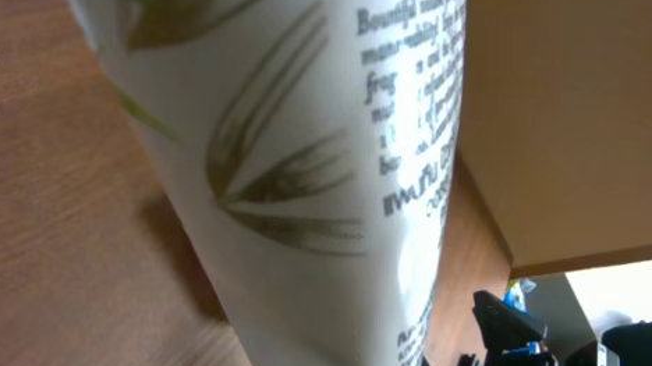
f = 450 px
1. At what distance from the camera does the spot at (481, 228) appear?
89.3 cm
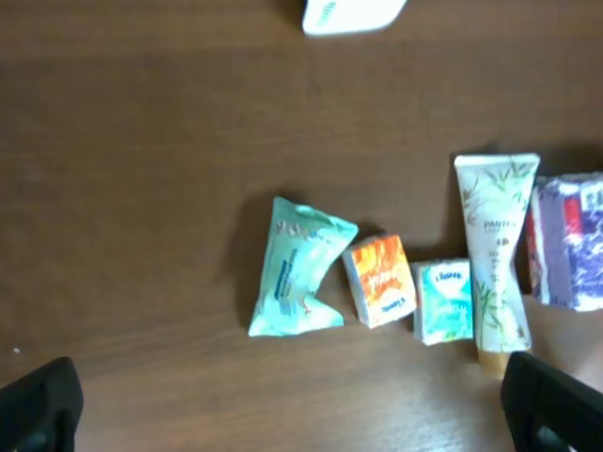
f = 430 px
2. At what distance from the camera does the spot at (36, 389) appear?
7.9 cm
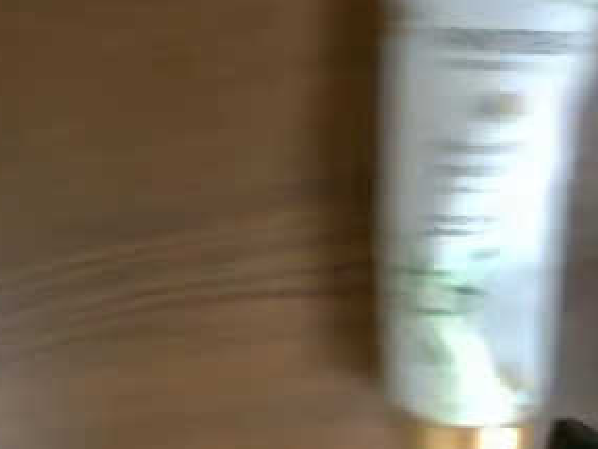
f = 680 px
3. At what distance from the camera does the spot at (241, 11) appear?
19.9 cm
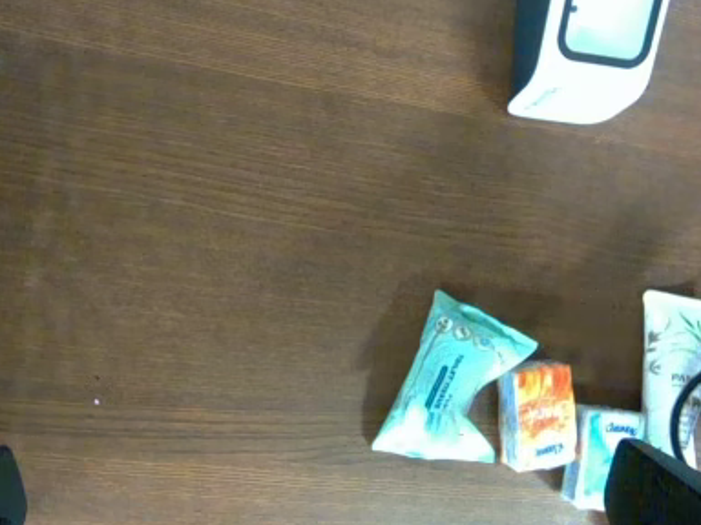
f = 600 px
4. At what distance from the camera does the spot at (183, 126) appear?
42.0 cm
